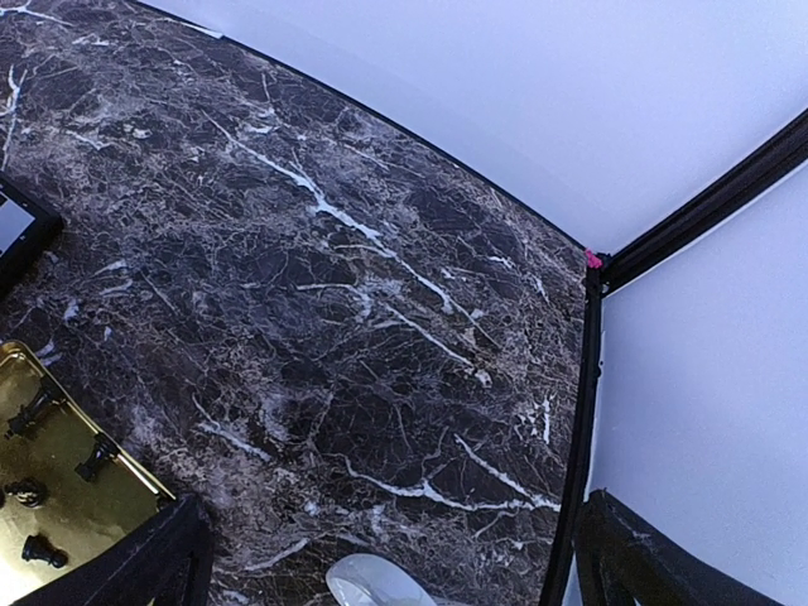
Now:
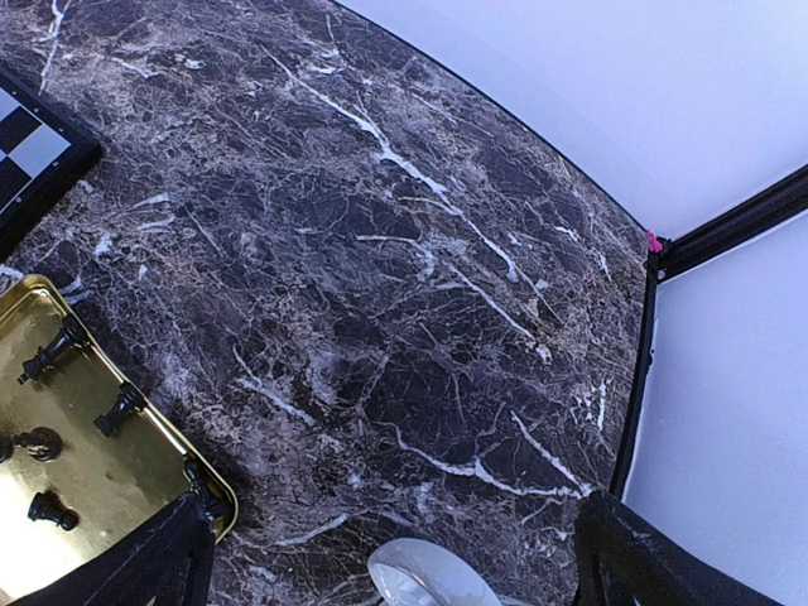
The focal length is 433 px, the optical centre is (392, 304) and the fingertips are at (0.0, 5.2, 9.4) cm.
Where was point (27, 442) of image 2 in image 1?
[18, 490]
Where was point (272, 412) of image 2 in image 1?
[231, 451]
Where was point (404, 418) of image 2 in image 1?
[352, 448]
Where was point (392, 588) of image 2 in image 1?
[351, 601]
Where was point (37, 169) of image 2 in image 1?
[7, 243]
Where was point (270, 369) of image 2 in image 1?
[227, 413]
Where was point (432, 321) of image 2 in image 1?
[372, 358]
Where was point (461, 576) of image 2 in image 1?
[400, 583]
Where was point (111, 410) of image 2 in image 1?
[89, 458]
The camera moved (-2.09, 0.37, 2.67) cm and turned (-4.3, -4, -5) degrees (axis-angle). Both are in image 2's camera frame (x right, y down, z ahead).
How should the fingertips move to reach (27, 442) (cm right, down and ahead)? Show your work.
Match in image 1: (18, 490)
Lens distortion: too large to triangulate
Depth ≈ 15.8 cm
Right of the camera ≈ -18.6 cm
Down from the camera ≈ 7.1 cm
From the fingertips = (right, down, depth) − fingertips = (-18.6, 7.1, 15.8) − (0.0, 5.2, 9.4) = (-18.6, 1.9, 6.4) cm
If I closed now, would that point be between the fingertips? no
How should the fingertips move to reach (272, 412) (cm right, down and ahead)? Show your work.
Match in image 1: (231, 451)
Lens distortion: too large to triangulate
Depth ≈ 22.1 cm
Right of the camera ≈ -6.5 cm
Down from the camera ≈ 5.8 cm
From the fingertips = (right, down, depth) − fingertips = (-6.5, 5.8, 22.1) − (0.0, 5.2, 9.4) = (-6.5, 0.6, 12.7) cm
If I closed now, would that point be between the fingertips? no
